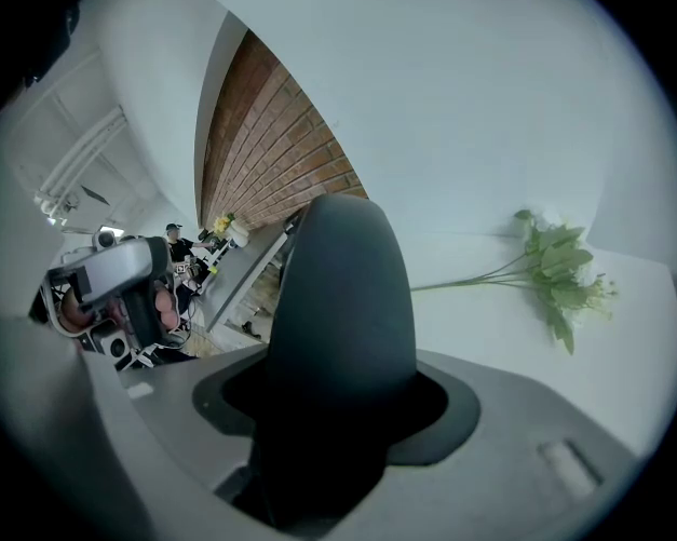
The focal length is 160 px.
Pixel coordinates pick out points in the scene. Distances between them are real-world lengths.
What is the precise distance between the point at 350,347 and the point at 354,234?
0.060 metres

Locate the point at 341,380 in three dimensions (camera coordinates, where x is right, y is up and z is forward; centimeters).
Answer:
(0.2, -5.0, 6.5)

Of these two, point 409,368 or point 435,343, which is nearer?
point 409,368

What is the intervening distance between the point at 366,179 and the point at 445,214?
16.9cm

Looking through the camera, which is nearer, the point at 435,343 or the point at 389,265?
the point at 389,265

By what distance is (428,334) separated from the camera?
0.756 feet

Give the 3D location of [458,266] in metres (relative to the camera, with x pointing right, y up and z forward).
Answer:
(0.220, 0.008, 0.261)

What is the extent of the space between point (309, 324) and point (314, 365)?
19mm

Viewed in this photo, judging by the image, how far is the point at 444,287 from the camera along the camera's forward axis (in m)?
0.257

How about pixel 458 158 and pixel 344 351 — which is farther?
pixel 458 158

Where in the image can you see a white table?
(488, 328)

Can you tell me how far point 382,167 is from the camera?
26.7 cm

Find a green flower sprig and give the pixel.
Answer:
[553, 274]

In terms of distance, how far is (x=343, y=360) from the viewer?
0.223 ft

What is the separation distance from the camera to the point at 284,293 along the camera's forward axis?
72 mm

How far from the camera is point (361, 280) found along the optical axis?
82 mm

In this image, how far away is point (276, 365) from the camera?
0.063 meters

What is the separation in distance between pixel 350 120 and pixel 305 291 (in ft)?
0.992

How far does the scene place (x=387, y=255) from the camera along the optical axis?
0.090 metres
